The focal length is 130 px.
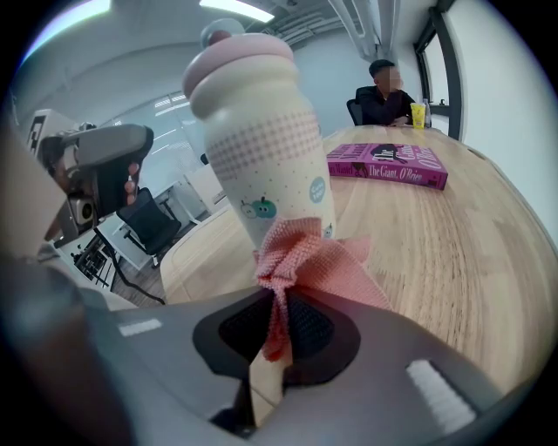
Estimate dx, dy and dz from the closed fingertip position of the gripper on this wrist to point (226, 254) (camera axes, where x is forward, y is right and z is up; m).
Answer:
(0.071, -0.071, 0.003)

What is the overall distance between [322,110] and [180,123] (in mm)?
2970

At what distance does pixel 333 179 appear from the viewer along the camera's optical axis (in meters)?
0.250

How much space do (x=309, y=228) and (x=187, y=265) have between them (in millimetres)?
209

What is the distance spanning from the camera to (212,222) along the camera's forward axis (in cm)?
27.2

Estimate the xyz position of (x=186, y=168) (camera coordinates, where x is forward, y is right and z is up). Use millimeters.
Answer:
(2058, -1774, 964)

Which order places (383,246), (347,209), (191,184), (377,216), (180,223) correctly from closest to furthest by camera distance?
(383,246), (377,216), (347,209), (191,184), (180,223)

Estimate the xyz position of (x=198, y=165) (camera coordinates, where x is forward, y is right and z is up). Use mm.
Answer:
(2213, -1612, 1074)

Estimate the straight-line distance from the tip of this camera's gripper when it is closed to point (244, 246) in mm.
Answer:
87

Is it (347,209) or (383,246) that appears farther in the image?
(347,209)

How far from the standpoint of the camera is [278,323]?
0.095m

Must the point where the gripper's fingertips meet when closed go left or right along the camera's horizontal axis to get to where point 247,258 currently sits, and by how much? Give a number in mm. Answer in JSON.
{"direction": "left", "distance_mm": 36}

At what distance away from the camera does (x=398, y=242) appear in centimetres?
10.8

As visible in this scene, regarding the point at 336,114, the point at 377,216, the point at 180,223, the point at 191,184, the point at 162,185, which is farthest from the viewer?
the point at 336,114

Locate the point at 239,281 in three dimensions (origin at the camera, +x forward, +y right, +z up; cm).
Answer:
(13.7, -4.7, -7.0)

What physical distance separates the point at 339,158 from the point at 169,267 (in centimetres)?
40.3

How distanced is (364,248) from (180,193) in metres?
2.792

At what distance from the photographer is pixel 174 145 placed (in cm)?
179.8

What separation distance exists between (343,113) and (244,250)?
3.415m

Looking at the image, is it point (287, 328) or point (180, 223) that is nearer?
point (287, 328)

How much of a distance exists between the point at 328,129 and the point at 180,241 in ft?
11.578

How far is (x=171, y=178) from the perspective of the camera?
74.65 inches

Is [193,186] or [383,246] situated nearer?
[383,246]

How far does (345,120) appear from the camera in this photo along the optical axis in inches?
90.21

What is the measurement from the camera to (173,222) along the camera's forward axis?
130.0cm

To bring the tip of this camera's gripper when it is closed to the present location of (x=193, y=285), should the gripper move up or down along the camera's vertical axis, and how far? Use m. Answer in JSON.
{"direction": "down", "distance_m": 0.036}

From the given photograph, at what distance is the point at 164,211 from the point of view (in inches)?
58.64
